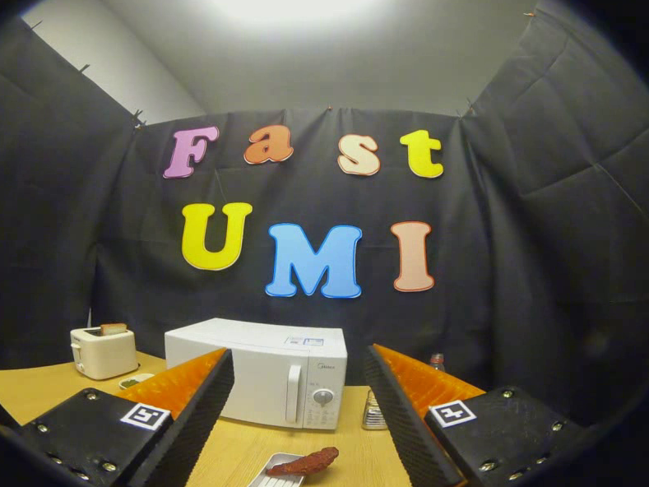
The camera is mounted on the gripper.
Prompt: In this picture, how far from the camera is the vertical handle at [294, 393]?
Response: 45.0 centimetres

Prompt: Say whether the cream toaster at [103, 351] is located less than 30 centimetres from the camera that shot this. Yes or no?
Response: no

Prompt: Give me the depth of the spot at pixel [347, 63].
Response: 184.1 centimetres

